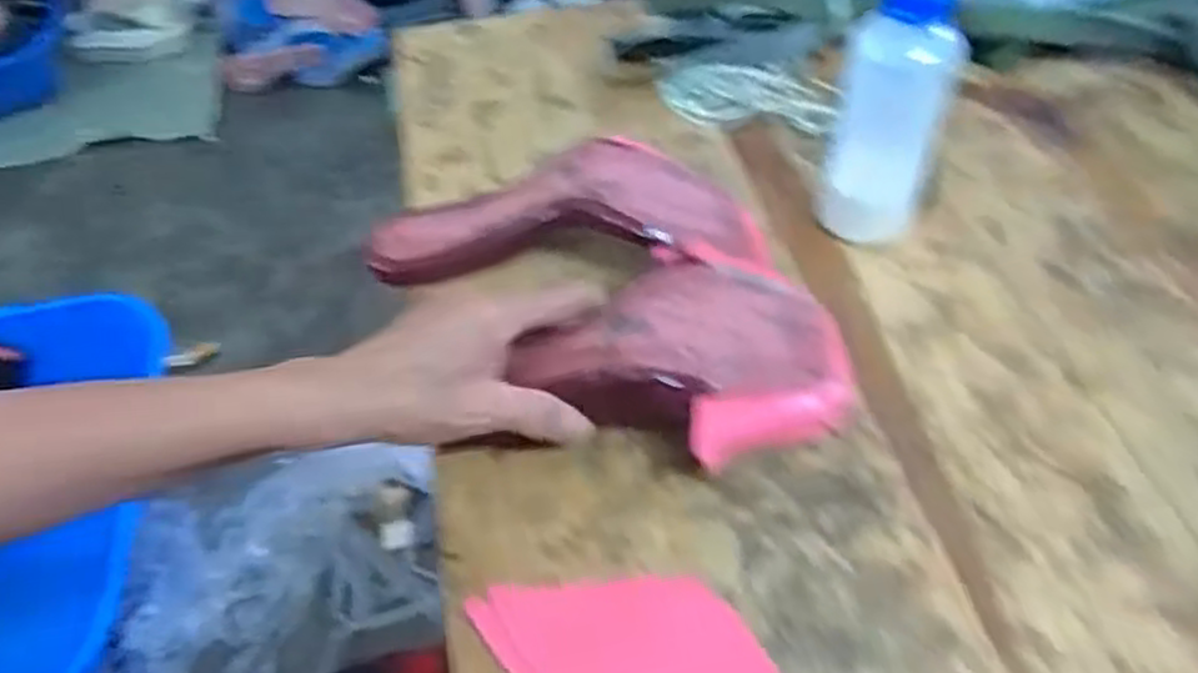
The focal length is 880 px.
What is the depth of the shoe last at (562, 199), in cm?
55.5
